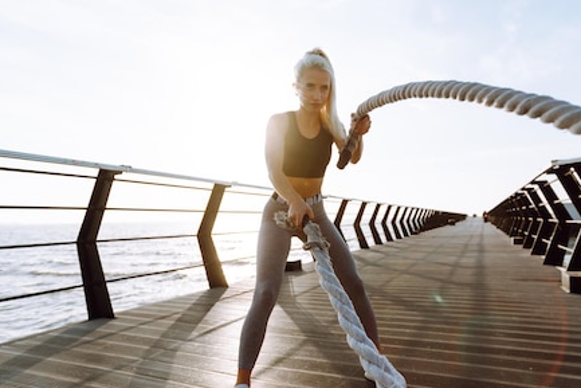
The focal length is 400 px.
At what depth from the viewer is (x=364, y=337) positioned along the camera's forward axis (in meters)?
1.01

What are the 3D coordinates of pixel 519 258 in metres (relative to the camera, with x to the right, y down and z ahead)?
(4.55, 1.27, 7.55)

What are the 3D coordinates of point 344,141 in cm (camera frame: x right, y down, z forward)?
(30, -28, 214)

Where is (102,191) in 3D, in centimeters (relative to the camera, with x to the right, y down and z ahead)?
(-171, -2, 382)

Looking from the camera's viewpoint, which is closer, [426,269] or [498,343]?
[498,343]

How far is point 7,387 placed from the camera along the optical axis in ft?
7.77

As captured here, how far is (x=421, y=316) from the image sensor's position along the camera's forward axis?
3.60 meters

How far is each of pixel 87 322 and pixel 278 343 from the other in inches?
74.0

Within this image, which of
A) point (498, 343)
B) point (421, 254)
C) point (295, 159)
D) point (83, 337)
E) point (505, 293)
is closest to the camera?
point (295, 159)

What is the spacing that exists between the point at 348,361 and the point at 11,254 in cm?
3882

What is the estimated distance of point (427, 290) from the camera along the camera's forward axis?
4.80m

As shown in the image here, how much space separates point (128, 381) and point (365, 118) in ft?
6.55

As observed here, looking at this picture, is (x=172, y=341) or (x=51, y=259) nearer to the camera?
(x=172, y=341)

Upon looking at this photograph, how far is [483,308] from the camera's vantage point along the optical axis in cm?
380

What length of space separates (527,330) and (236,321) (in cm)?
239

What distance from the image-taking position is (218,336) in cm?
317

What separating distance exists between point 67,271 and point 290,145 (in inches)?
862

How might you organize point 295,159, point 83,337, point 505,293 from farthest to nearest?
point 505,293
point 83,337
point 295,159

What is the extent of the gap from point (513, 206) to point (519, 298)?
10.0 metres

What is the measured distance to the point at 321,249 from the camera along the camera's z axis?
4.74 feet

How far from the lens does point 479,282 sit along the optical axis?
519 cm

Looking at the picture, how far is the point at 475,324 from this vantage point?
3.24m

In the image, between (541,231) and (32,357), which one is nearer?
(32,357)
